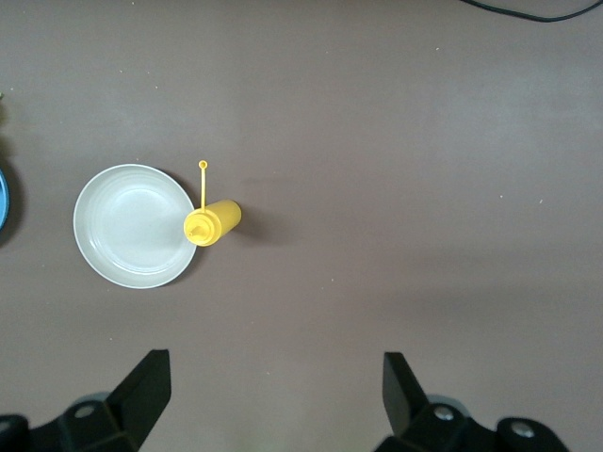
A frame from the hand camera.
### Give the along-axis distance from the fingertip plane to the yellow squeeze bottle.
(A) 0.153 meters
(B) 0.281 meters
B

### Does the yellow squeeze bottle appear on the left or right relative to the tool tip?
(A) left
(B) right
A

### Which vertical adjustment, up or down in the camera picture, aims the jaws straight at the yellow squeeze bottle?
(A) down
(B) up
B

